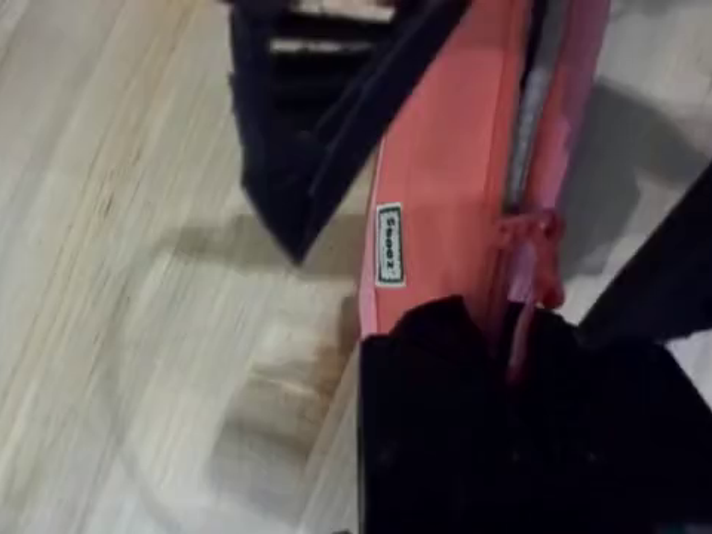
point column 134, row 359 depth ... 27.5 centimeters.
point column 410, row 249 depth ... 20.1 centimeters.
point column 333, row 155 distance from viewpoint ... 10.7 centimeters.
